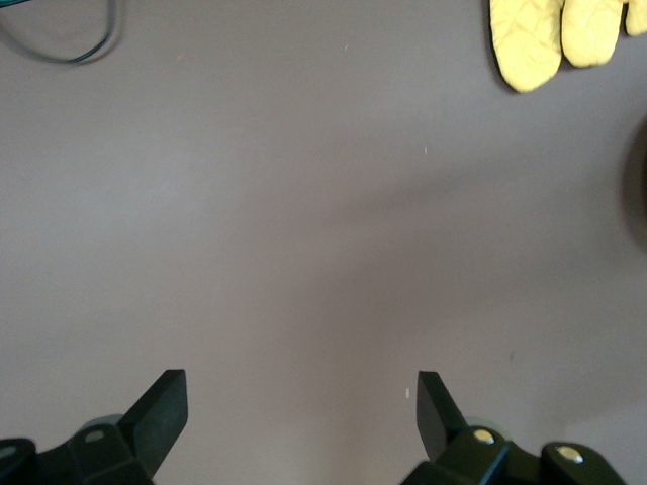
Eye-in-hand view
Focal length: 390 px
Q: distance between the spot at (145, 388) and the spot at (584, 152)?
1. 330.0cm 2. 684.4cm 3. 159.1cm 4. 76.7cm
4
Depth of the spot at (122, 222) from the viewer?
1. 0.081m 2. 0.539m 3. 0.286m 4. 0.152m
2
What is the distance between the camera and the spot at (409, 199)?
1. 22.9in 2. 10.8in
1
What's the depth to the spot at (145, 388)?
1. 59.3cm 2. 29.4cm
1
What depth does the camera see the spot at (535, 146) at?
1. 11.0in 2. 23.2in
2
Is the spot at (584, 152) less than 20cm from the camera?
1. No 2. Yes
1
